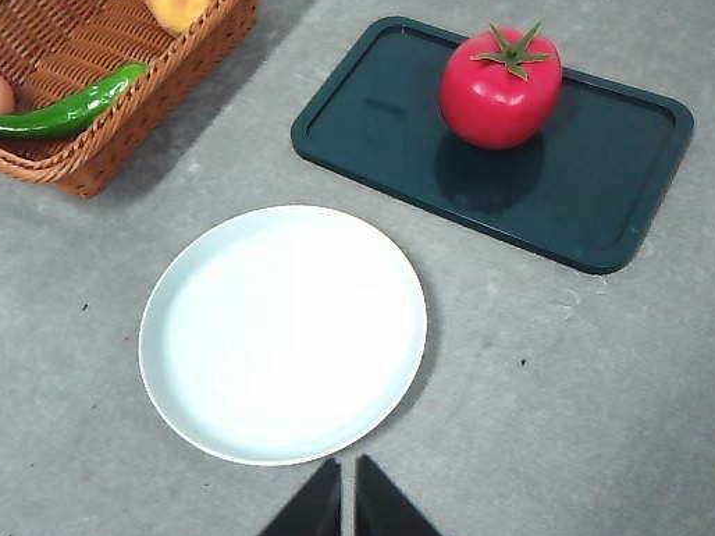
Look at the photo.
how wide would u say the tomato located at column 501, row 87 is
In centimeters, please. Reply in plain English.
The real-world width of the tomato located at column 501, row 87 is close to 8.1 cm.
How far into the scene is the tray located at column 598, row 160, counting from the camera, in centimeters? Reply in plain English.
Relative to the camera, the tray located at column 598, row 160 sits at a depth of 45.2 cm.
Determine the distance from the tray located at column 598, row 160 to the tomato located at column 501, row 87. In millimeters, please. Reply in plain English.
The distance of the tray located at column 598, row 160 from the tomato located at column 501, row 87 is about 96 mm.
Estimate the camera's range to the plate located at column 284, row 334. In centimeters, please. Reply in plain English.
The plate located at column 284, row 334 is at a depth of 41.3 cm.
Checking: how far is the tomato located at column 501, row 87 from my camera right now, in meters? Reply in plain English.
From the lens, the tomato located at column 501, row 87 is about 0.413 m away.
